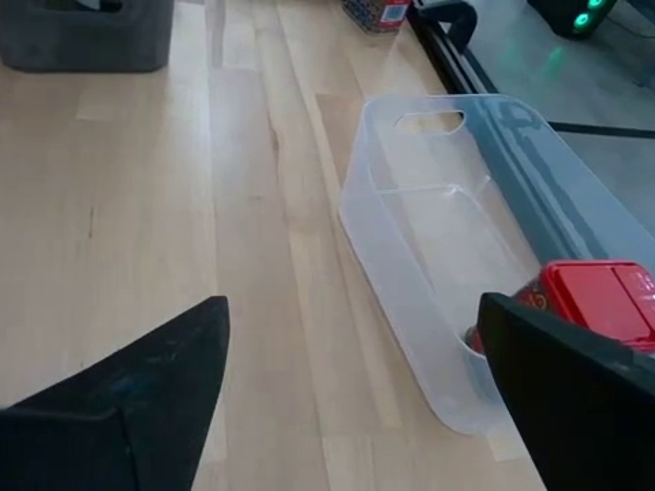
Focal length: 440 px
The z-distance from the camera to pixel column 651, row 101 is 2.625 m.
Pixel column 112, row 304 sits 0.237 m from the camera.
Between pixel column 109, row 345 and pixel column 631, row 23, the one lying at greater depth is pixel column 631, row 23.
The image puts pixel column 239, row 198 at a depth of 0.305 m.
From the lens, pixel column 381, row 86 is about 0.434 m away.
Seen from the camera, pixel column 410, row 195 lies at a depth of 0.350 m.
